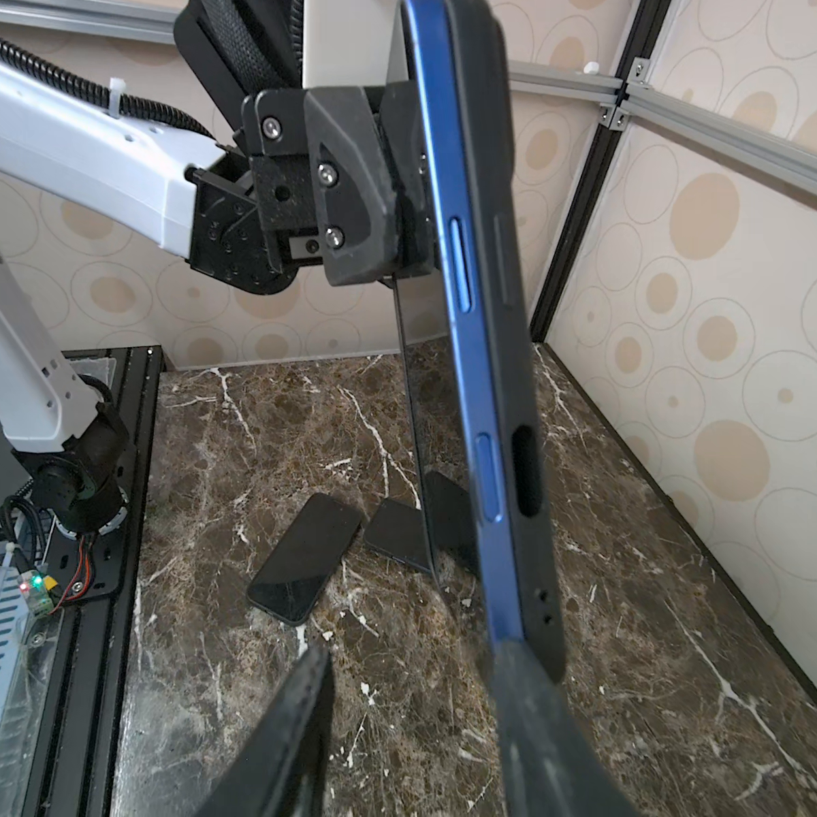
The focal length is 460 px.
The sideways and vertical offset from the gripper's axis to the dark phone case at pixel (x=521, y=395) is 2.3 cm to the right and 4.6 cm up.
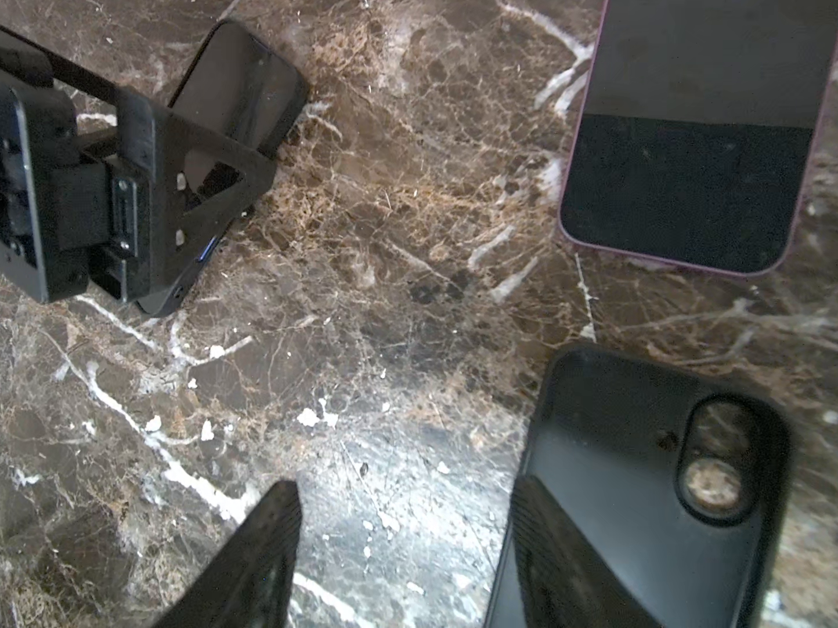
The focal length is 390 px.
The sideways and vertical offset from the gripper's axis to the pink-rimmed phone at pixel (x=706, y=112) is 10.6 cm to the right and 7.5 cm up.
